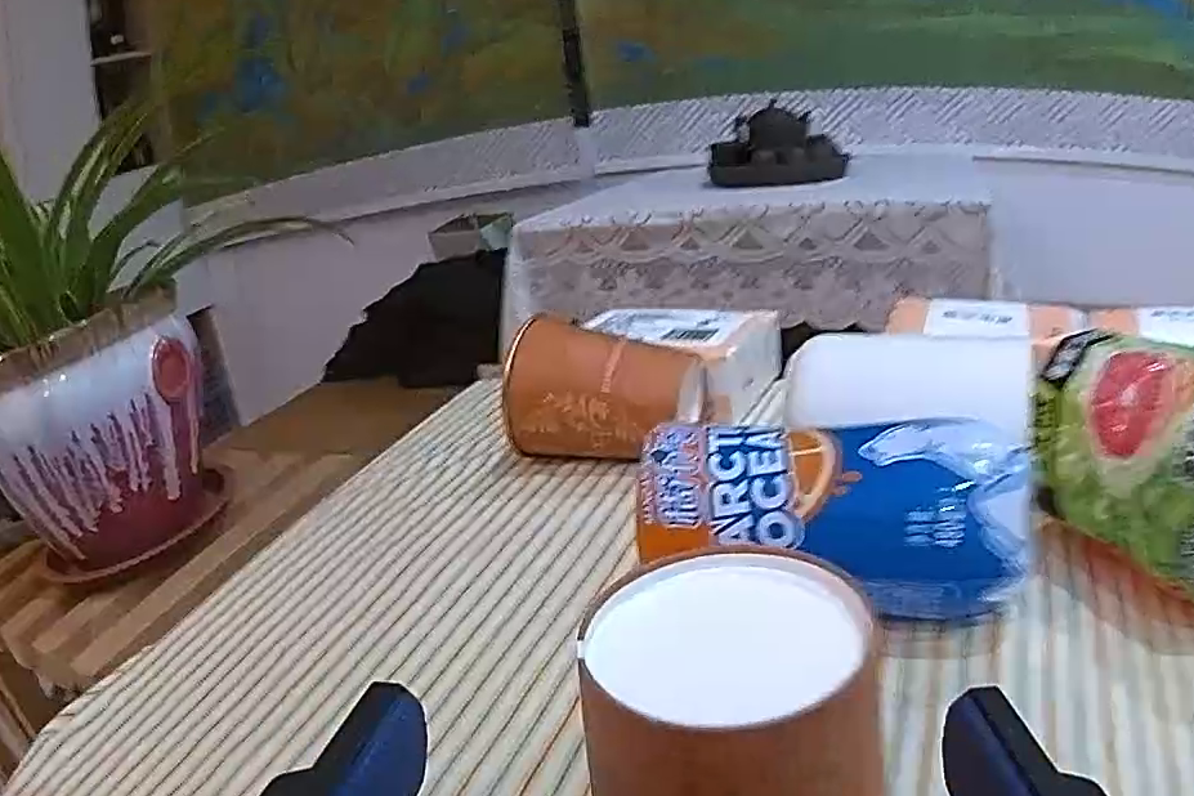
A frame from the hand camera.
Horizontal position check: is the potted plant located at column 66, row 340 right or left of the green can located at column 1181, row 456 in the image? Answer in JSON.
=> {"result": "left"}
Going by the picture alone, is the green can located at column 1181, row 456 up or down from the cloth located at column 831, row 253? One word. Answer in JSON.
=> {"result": "down"}
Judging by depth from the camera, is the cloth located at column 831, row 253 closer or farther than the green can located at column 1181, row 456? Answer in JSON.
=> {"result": "farther"}
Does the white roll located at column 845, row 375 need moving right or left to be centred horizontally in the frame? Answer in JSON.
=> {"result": "left"}
